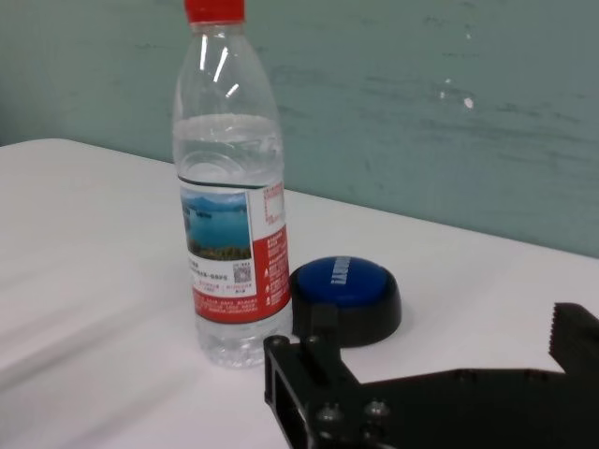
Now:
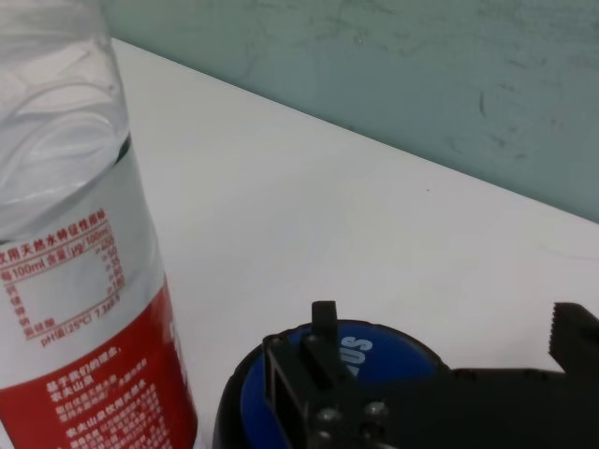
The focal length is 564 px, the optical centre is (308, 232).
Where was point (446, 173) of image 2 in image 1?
[350, 209]
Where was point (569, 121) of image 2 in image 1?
[413, 173]
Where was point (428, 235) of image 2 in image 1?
[349, 237]
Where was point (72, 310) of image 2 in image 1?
[276, 213]
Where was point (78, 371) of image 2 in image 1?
[274, 237]
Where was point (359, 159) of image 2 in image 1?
[296, 206]
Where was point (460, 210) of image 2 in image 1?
[363, 226]
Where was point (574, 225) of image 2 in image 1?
[423, 227]
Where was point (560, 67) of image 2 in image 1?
[405, 146]
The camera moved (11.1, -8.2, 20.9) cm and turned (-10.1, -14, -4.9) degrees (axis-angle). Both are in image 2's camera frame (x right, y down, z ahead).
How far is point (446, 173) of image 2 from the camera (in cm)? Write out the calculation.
In image 1: (350, 209)
Lens distortion: small
Without the rotation = (350, 209) rotated by (10.1, 14, 4.9) degrees = (503, 114)
Disparity in y = 114 - 173 = -59 px
Pixels from centre = 114 - 232 = -118 px
Depth = (focal length * move down - pixels from centre * move ahead) / disparity = (564 * (-8.2) - (-118) * 20.9) / (-59) = (-4624.8 - (-2466.2)) / (-59) = -2158.6 / (-59) = 36.6 cm
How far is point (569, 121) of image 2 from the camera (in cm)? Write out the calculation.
In image 1: (413, 173)
Lens distortion: small
Without the rotation = (413, 173) rotated by (10.1, 14, 4.9) degrees = (583, 77)
Disparity in y = 77 - 121 = -44 px
Pixels from centre = 77 - 232 = -155 px
Depth = (focal length * move down - pixels from centre * move ahead) / disparity = (564 * (-8.2) - (-155) * 20.9) / (-44) = (-4624.8 - (-3239.5)) / (-44) = -1385.3 / (-44) = 31.5 cm
